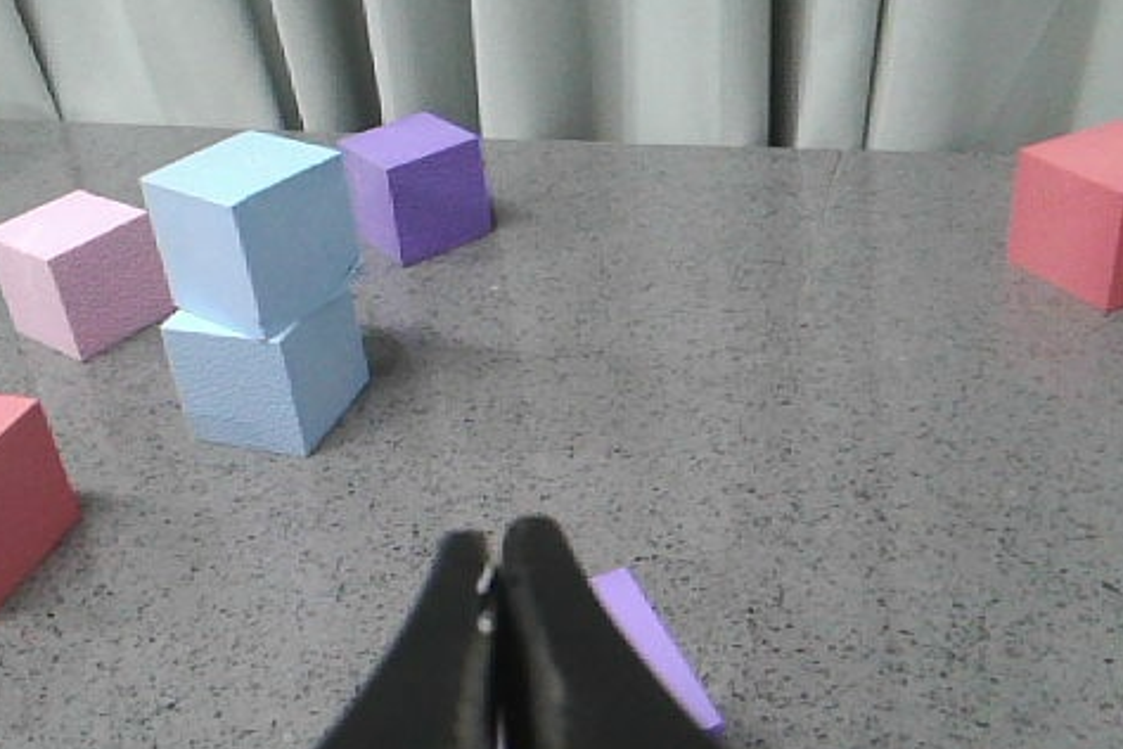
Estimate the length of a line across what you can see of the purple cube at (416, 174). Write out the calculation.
Actual span: about 7.9 cm
Edges: (404, 119), (434, 254)
Span in the image = sqrt((434 - 404)^2 + (254 - 119)^2) = 138 px
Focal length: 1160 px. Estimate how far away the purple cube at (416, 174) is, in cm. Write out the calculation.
Distance = focal length * actual span / span in the image = 1160 * 7.9 / 138 = 66.4 cm
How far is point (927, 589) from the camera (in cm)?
40.0
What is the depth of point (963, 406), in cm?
48.5
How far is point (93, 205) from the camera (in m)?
0.616
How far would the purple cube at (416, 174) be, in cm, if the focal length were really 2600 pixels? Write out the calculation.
Distance = focal length * actual span / span in the image = 2600 * 7.9 / 138 = 148.8 cm
